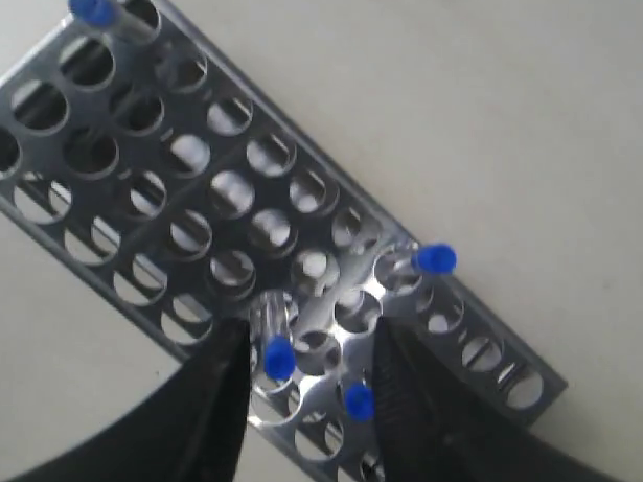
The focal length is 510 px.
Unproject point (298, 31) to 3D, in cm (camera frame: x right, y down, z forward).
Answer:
(-1.4, -12.4, 30.0)

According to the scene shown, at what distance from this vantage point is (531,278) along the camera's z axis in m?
0.332

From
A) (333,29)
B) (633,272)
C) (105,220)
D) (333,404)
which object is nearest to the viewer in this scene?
(105,220)

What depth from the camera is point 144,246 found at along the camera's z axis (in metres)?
0.213

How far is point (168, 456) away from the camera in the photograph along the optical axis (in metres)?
0.066

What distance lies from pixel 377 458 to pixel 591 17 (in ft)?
0.954

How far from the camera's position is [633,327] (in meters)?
0.344

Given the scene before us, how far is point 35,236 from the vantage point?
0.207 meters

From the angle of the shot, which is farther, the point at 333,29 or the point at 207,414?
the point at 333,29

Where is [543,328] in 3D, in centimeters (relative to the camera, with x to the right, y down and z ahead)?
(14.1, 5.6, 33.6)

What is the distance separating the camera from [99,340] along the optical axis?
0.299 meters

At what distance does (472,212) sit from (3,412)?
297mm

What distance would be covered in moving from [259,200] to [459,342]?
0.109m

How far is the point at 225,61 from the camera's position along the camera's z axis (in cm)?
21.2

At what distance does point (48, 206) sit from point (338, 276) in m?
0.122

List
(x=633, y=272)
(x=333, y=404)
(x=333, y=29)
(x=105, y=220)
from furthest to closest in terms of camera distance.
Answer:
(x=633, y=272) → (x=333, y=29) → (x=333, y=404) → (x=105, y=220)

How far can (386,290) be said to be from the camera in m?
0.229

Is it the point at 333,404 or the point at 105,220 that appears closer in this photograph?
the point at 105,220

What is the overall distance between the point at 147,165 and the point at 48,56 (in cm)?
5.6

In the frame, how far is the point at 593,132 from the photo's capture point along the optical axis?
1.079ft

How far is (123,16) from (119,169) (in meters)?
0.061

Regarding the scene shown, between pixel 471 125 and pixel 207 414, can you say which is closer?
pixel 207 414

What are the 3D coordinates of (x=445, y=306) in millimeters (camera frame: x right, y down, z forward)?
(55, 29, 232)
